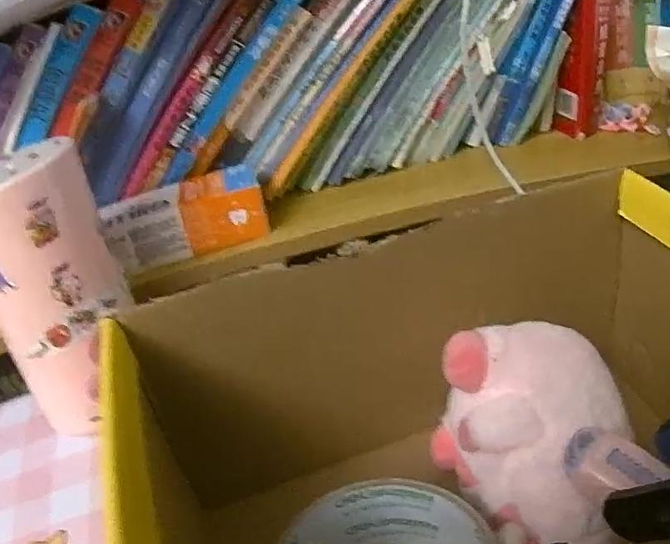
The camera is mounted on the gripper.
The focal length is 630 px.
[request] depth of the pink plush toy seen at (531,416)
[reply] ~21.5 centimetres
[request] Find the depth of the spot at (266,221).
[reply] ~44.5 centimetres
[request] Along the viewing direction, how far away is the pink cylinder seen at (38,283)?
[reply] ~31.1 centimetres
